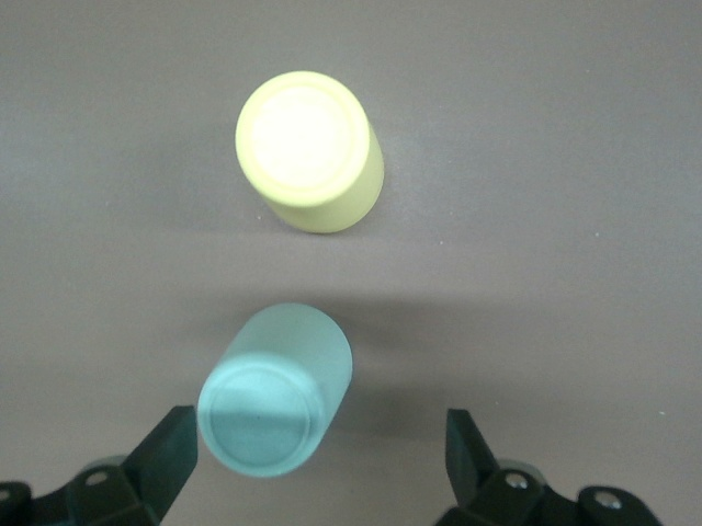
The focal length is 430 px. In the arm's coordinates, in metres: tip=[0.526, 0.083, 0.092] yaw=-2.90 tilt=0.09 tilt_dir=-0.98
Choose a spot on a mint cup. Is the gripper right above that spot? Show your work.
Mint cup: pixel (275, 389)
Where the gripper would land: (330, 398)
Offset right in the picture ≈ -0.022 m
Offset up in the picture ≈ 0.008 m
Picture right, in the arm's axes = (cos(yaw), sin(yaw)) = (cos(-2.90), sin(-2.90)) = (-0.971, -0.239)
Picture up, in the arm's axes = (-sin(yaw), cos(yaw)) = (0.239, -0.971)
Move = offset right × picture right + offset up × picture up = -0.022 × (-0.971, -0.239) + 0.008 × (0.239, -0.971) = (0.023, -0.003) m
Goal = tip + move = (0.526, 0.083) + (0.023, -0.003) = (0.549, 0.080) m
Distance to move = √(0.023² + (-0.003)²) = 0.023 m
Lined up (within 0.02 m)? 0.023 ≥ 0.02, so no
